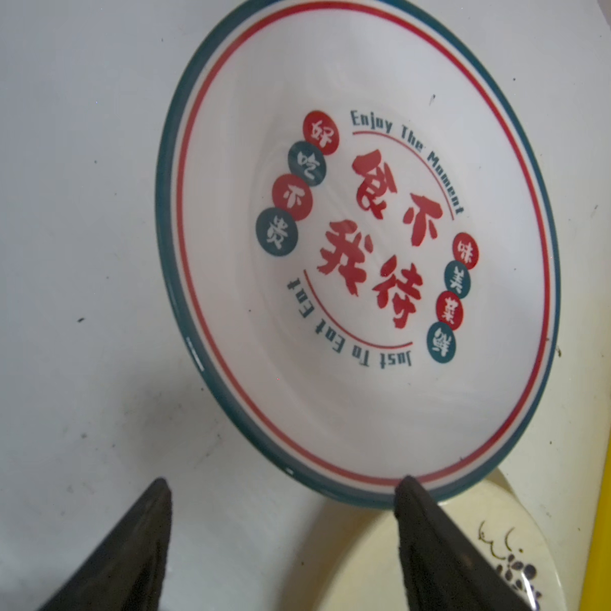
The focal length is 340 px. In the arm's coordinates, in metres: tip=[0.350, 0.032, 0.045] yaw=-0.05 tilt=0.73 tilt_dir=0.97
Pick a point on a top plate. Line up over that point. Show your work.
Top plate: at (356, 234)
Going straight down, the gripper lands at: (236, 460)
Gap right in the image ≈ 0.055 m
Gap up in the image ≈ 0.087 m
Image right, in the arm's axes = (cos(yaw), sin(yaw)) = (cos(-0.05), sin(-0.05)) = (0.999, -0.050)
Image up, in the arm's axes = (-sin(yaw), cos(yaw)) = (0.050, 0.999)
Move = gap right × image right + gap up × image up = 0.055 × (0.999, -0.050) + 0.087 × (0.050, 0.999) = (0.059, 0.084) m
Target = tip + move = (0.350, 0.032) + (0.059, 0.084) = (0.409, 0.116) m
Distance to move = √(0.059² + 0.084²) = 0.103 m
Lined up before the move (within 0.02 m)? 0.103 ≥ 0.02, so no
